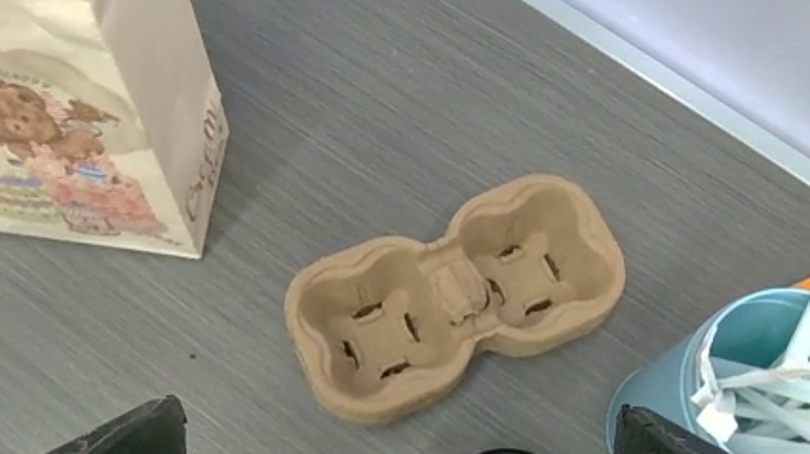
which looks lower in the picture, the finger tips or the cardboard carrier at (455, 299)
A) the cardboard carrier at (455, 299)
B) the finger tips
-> B
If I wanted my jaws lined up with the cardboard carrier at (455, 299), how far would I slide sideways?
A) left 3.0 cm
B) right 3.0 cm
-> B
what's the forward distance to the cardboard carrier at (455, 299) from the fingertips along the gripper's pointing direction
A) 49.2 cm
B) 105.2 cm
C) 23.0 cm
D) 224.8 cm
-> C
